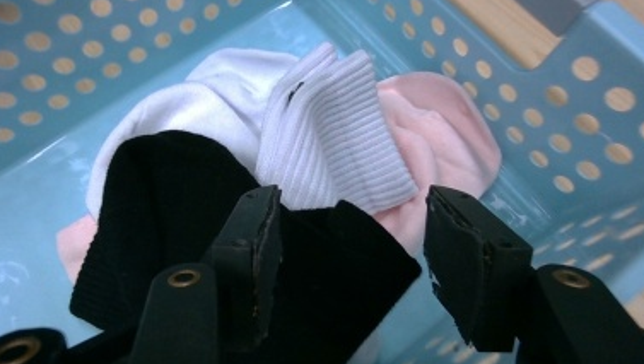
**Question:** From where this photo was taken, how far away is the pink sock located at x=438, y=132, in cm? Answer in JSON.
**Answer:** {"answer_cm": 17.7}

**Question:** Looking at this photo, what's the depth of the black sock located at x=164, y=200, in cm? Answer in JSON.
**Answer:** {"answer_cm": 15.6}

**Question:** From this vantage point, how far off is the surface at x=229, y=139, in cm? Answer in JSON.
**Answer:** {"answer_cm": 17.5}

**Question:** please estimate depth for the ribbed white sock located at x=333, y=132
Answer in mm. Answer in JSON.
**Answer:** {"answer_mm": 150}

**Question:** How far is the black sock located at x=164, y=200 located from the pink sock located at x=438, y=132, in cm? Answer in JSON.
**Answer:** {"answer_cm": 12.7}

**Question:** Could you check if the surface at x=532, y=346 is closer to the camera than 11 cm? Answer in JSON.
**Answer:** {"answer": true}

